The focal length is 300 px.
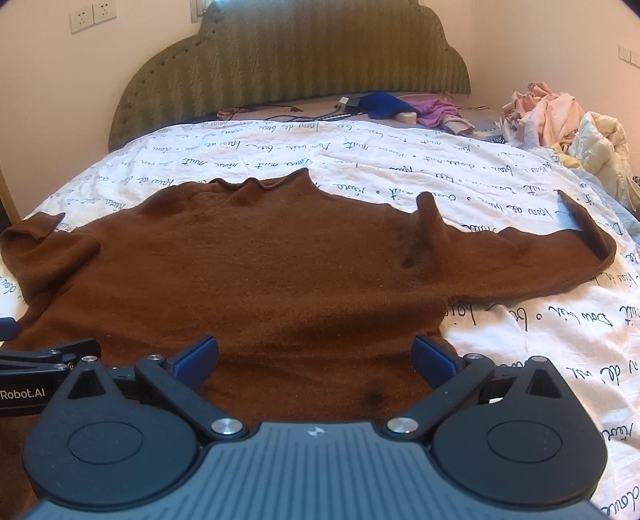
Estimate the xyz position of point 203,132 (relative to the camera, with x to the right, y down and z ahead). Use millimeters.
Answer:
(-238, -288, 556)

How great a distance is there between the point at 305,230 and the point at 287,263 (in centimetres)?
5.4

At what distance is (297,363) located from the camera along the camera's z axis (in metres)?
0.19

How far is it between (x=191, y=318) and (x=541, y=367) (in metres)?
0.22

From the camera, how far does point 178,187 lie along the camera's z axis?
0.35 meters

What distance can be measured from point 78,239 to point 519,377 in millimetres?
411

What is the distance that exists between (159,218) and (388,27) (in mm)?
1435

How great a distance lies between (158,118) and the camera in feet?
2.74

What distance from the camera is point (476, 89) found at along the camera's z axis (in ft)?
5.26

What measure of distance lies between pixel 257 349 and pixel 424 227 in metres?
0.18

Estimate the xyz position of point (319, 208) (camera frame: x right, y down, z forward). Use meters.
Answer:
(0.004, -0.068, 0.337)

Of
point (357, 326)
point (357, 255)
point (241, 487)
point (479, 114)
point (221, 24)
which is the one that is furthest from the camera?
point (479, 114)

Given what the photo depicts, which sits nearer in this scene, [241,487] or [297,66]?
[241,487]

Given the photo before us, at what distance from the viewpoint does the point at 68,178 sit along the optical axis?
0.75 metres

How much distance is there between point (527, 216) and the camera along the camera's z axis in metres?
0.33

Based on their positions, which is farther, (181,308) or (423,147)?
(423,147)

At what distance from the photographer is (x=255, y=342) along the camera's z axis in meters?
0.19

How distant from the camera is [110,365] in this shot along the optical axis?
18.0 centimetres

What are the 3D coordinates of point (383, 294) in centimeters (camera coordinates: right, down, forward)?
(5.2, 2.0, 23.0)

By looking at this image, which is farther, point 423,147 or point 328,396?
point 423,147

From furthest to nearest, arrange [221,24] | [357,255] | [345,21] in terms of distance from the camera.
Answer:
1. [345,21]
2. [221,24]
3. [357,255]

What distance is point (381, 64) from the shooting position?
1.19 m

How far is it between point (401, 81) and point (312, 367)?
1.60 m
